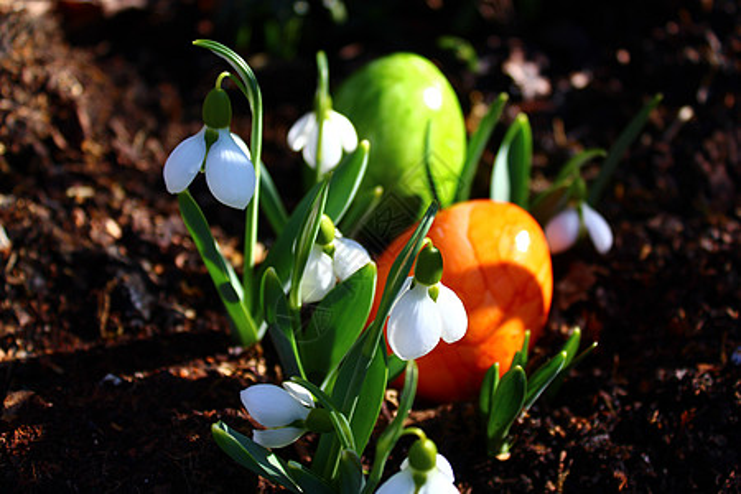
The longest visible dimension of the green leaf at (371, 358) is 7.4cm.
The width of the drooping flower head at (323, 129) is 1.9cm.
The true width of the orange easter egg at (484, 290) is 5.0cm.
